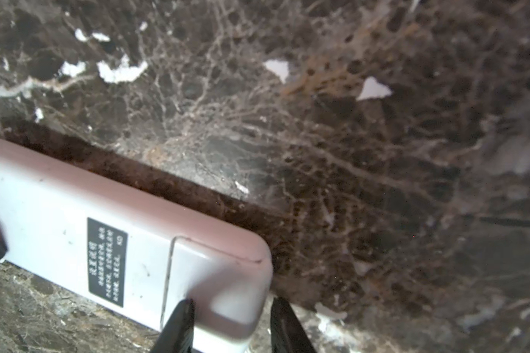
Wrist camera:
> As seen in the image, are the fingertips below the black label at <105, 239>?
yes
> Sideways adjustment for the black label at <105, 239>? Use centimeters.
4.5cm to the left
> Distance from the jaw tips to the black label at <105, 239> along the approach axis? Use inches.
0.5in
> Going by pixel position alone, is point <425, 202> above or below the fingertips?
above
